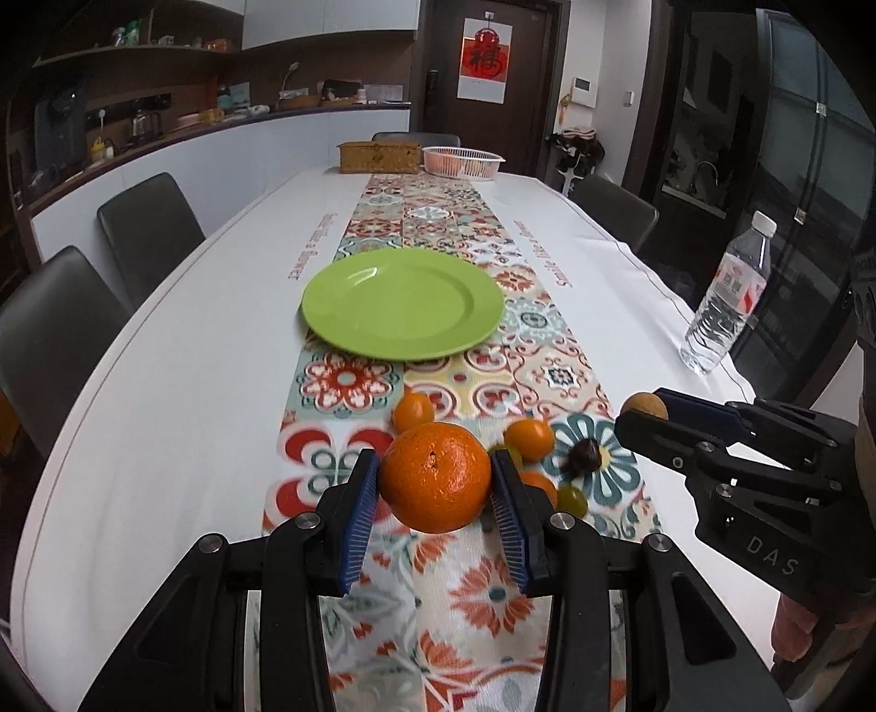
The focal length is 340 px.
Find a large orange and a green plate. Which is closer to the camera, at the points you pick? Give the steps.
Large orange: at (433, 480), depth ~ 10.0 cm
Green plate: at (409, 302), depth ~ 36.9 cm
Compare the depths: 10.0 < 36.9
Closer: large orange
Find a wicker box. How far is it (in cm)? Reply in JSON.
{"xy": [360, 156], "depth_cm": 86.7}
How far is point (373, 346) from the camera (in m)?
0.294
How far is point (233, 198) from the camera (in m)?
1.276
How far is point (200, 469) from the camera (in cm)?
20.6
